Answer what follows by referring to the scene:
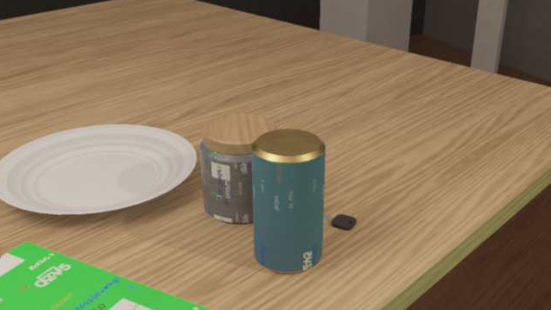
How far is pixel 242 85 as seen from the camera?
3.480 ft

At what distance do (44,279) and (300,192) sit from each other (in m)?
0.230

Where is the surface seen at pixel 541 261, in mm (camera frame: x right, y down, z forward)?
(820, 328, 1948)

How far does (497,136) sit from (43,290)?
0.613 meters

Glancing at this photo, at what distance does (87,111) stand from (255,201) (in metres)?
0.468

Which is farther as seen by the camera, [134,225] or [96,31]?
[96,31]

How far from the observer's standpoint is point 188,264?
613 millimetres

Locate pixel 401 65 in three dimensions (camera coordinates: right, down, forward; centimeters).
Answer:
(22.8, -16.3, 115.5)

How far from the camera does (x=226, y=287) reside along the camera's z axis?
58.1 centimetres

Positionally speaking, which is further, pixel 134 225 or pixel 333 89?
pixel 333 89

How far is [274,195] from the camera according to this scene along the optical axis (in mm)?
559

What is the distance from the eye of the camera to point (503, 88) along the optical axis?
3.425 ft

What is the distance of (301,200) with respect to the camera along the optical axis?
0.561 metres

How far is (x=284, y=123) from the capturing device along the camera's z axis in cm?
91.5

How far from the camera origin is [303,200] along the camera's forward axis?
562 mm

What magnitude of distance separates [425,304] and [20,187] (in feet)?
4.314

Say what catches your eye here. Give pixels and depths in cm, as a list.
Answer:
- key (341, 221): 67.2 cm
- can (288, 199): 55.8 cm
- jar (230, 165): 63.9 cm
- plate (93, 169): 78.2 cm
